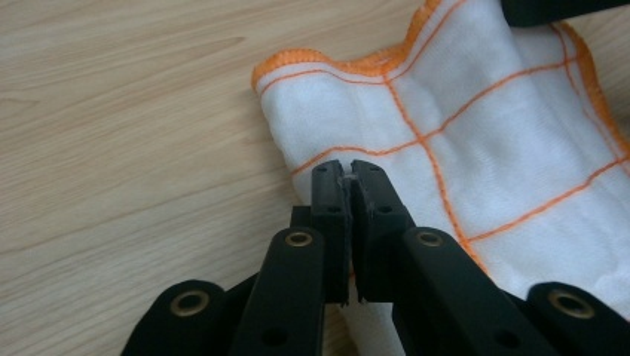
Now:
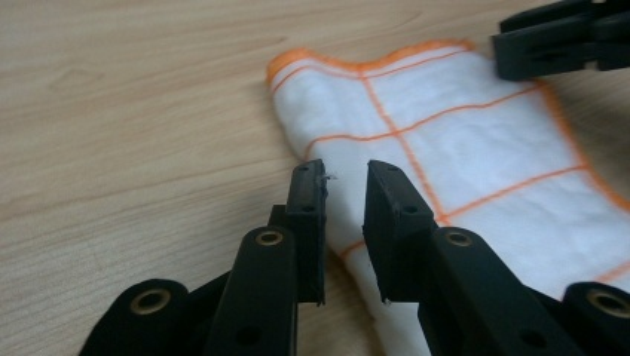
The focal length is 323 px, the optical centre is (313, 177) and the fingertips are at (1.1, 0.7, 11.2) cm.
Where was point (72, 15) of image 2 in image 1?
[2, 35]
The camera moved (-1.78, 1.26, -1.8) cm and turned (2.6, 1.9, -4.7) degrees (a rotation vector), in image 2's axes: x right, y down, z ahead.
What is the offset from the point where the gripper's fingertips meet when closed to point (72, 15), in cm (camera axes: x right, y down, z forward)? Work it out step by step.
Same point in image 1: (2, 35)
Lens distortion: small
With the camera's turn undone = (2, 35) rotated by (-2.6, -1.9, 4.7) degrees = (0, 22)
Parallax in x = 0 - 72 = -72 px
Pixels from centre = 0 - 313 = -313 px
Depth = (focal length * move right - pixels from centre * move ahead) / parallax = (323 * (-1.78) - (-313) * (-1.8)) / (-72) = (-574.94 - 563.4) / (-72) = -1138.34 / (-72) = 15.8 cm
Right of the camera ≈ -12.0 cm
Down from the camera ≈ -8.0 cm
From the fingertips = (right, down, depth) - fingertips = (-12.0, -8.0, 15.8) - (1.1, 0.7, 11.2) = (-13.1, -8.7, 4.6) cm
Between the fingers? no
